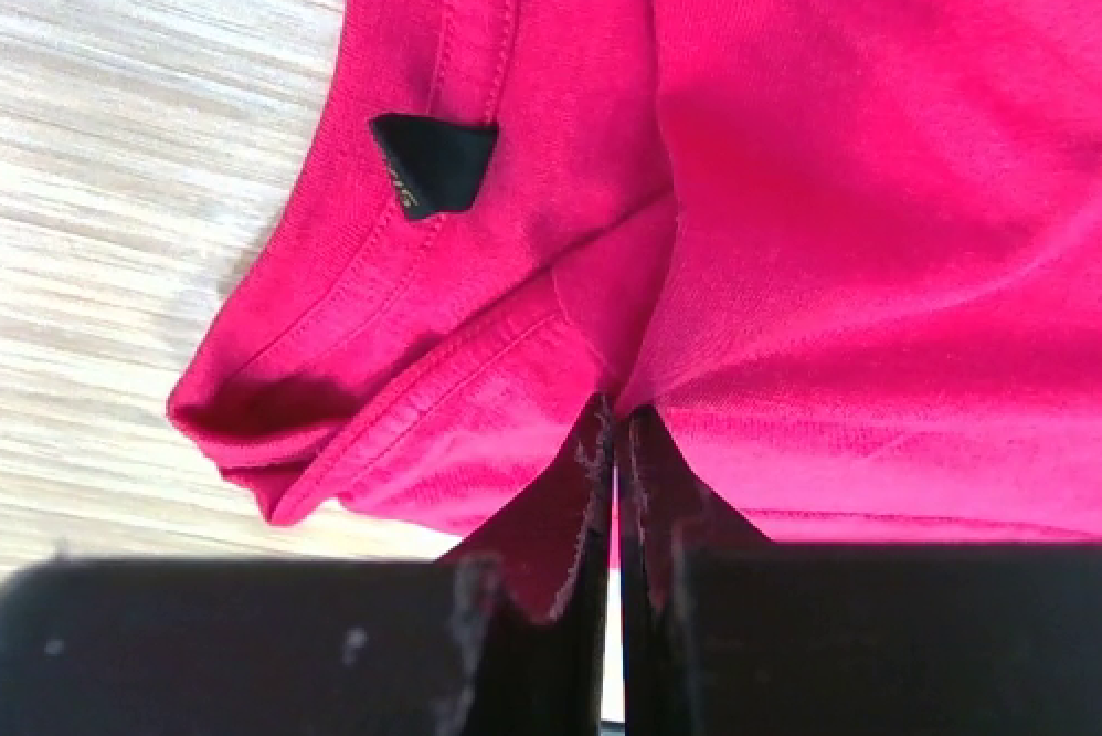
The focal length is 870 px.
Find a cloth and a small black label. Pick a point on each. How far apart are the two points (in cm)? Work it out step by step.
Cloth: at (915, 98), depth ≈ 11.9 cm
Small black label: at (433, 158), depth ≈ 12.6 cm
Offset in the image plane ≈ 6.8 cm
Depth offset = 12.6 − 11.9 = 0.7 cm
Straight-line distance = √(offset in the image plane² + depth offset²) = √(6.8² + 0.7²) = 6.8 cm
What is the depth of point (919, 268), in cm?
13.4
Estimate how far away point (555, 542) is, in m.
0.086
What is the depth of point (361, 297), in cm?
15.1
